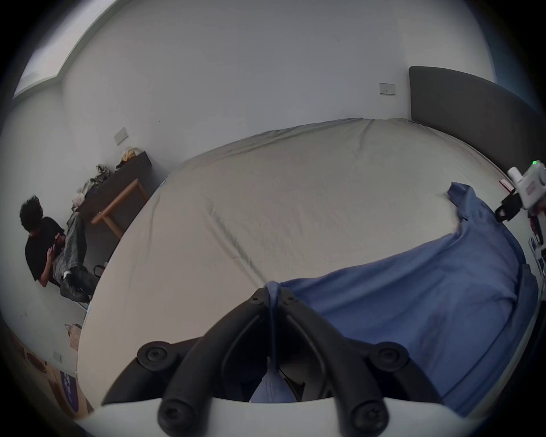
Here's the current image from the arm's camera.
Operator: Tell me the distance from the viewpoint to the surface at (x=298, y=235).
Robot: about 31.2 cm
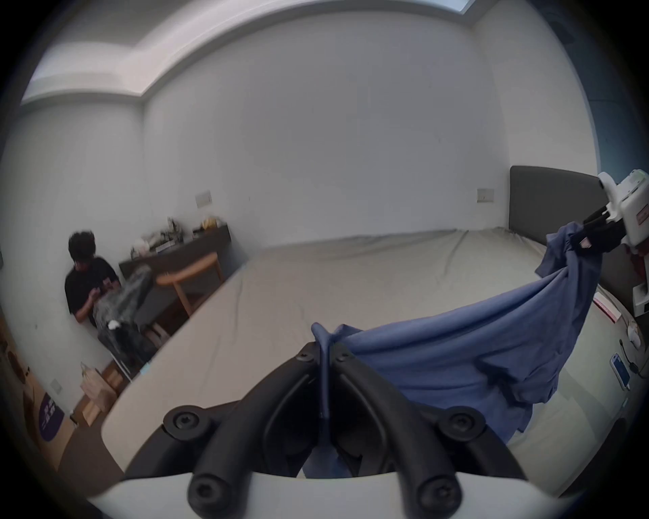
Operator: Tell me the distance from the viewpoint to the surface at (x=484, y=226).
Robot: about 112.9 cm
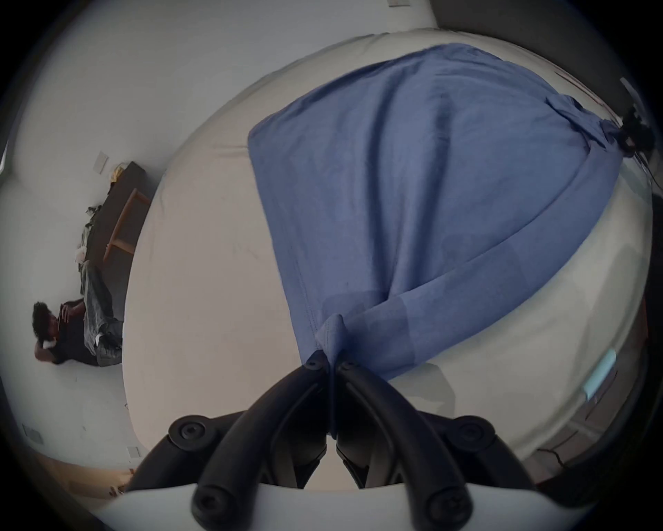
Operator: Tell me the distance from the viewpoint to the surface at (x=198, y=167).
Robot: about 40.8 cm
